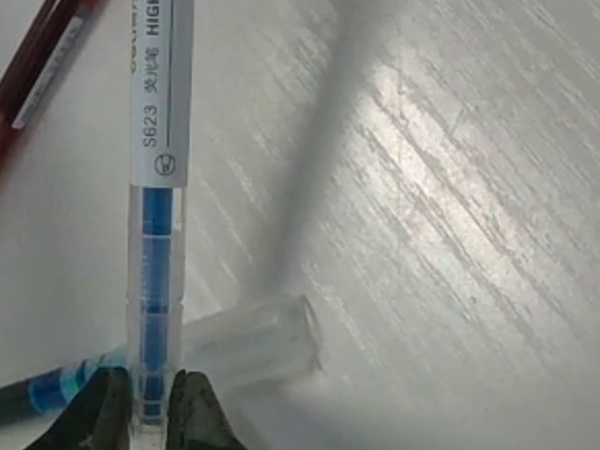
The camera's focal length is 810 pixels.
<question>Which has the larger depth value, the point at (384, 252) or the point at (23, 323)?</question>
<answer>The point at (23, 323).</answer>
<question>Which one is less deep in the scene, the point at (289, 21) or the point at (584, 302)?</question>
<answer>The point at (584, 302).</answer>
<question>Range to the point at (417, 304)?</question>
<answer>14.4 cm.</answer>
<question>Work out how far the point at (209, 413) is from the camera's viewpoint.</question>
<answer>11.8 cm.</answer>
